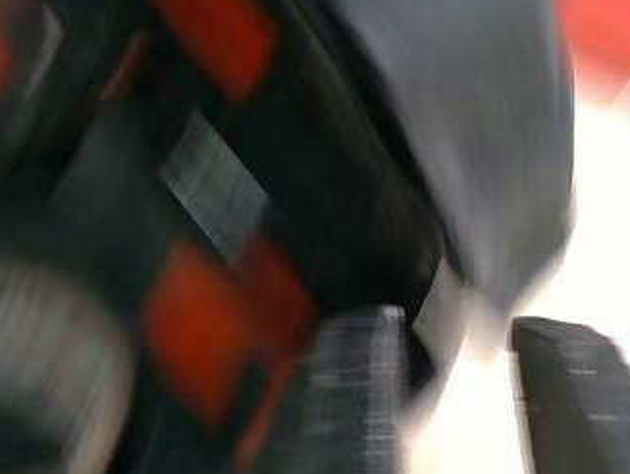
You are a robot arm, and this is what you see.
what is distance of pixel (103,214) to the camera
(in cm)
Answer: 14.9 cm, roughly.
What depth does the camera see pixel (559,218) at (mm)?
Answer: It's roughly 139 mm from the lens.
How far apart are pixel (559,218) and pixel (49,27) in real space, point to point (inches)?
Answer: Best guess: 3.9 in.
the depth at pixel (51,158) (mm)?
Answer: Depth: 150 mm.
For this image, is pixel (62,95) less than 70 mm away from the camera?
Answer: nope
